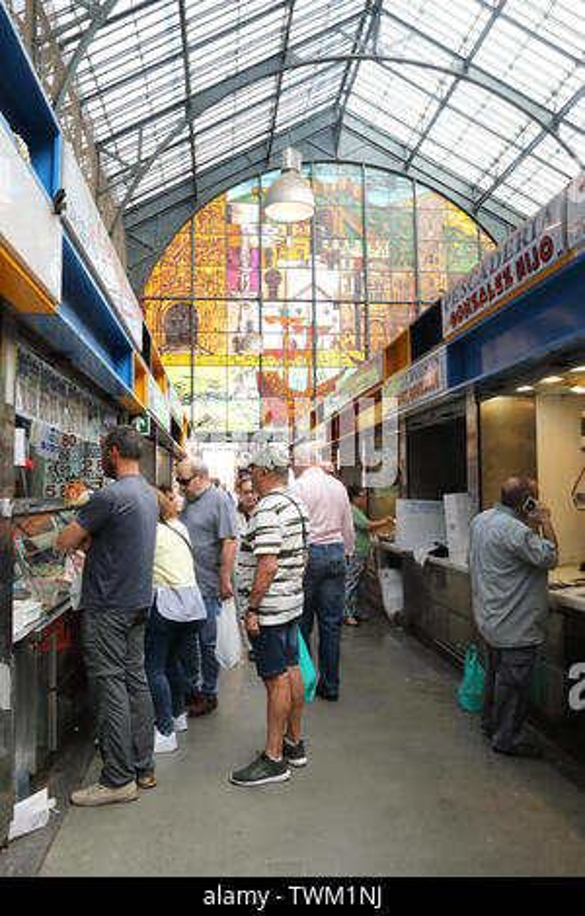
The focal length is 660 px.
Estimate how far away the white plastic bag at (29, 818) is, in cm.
273.2
